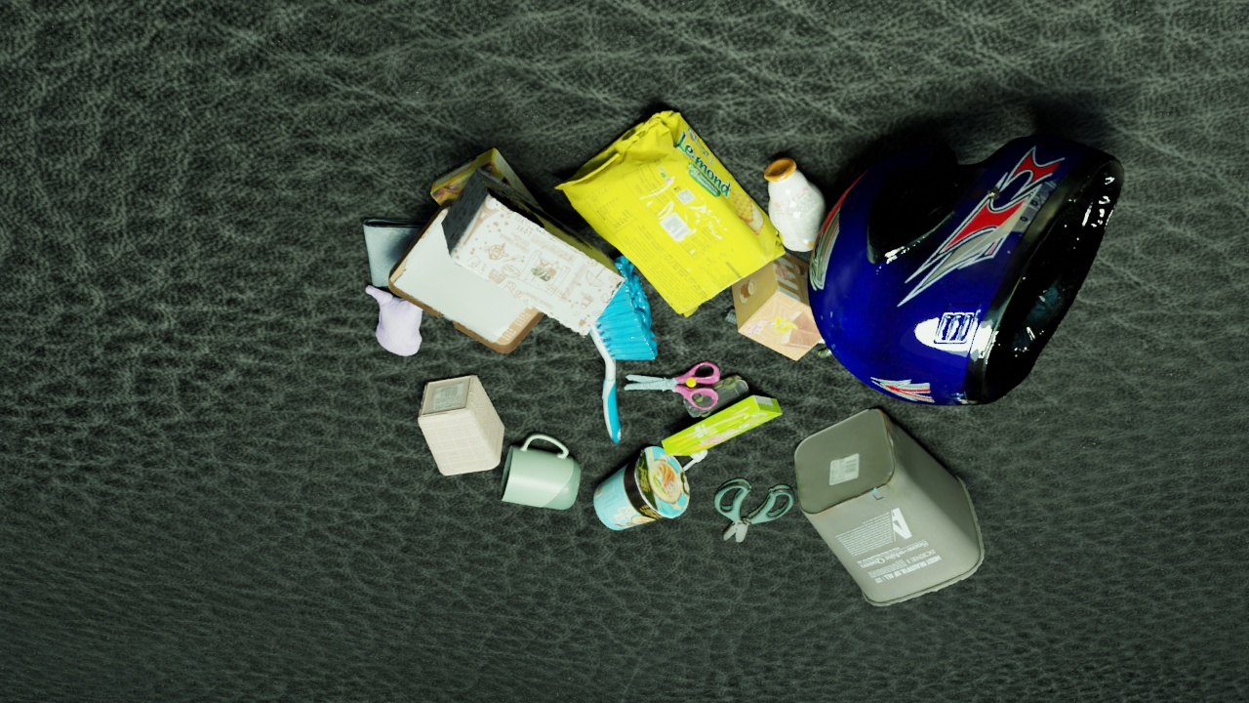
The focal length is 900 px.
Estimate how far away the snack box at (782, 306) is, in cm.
108.7
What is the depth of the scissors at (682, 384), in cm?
122.8
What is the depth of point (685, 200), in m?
0.983
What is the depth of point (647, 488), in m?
1.307
